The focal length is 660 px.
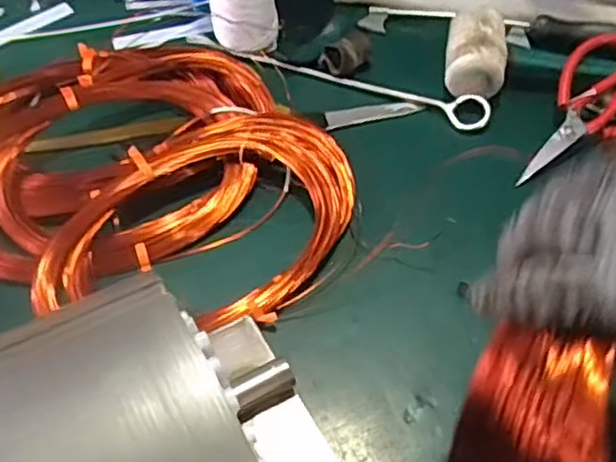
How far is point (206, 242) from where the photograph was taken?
1.576 ft

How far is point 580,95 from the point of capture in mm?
513

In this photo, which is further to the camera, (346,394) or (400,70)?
(400,70)

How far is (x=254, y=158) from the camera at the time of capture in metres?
0.488

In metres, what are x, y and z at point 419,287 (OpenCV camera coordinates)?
(0.075, 0.038, 0.436)

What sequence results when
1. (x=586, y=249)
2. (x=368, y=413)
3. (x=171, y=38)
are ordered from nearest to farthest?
(x=586, y=249), (x=368, y=413), (x=171, y=38)

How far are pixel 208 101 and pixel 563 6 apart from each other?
334 mm

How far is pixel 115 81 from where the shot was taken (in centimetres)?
50.9

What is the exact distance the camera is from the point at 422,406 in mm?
394

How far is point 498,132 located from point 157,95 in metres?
0.264

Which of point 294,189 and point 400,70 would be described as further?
point 400,70

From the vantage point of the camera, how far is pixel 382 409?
0.397 metres

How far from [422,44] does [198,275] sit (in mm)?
278

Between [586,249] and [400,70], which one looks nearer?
[586,249]

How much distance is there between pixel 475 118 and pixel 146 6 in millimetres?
311

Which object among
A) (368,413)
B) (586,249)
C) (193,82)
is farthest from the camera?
(193,82)

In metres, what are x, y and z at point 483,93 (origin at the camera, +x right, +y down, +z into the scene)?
(0.140, -0.108, 0.520)

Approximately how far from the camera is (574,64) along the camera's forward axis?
519 mm

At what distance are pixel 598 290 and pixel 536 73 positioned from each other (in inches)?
13.08

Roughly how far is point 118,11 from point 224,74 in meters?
0.159

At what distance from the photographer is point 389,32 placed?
60.0 centimetres

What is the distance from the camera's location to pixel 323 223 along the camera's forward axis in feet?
1.499

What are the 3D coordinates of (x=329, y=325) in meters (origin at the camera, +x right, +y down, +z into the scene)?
(0.014, 0.062, 0.427)
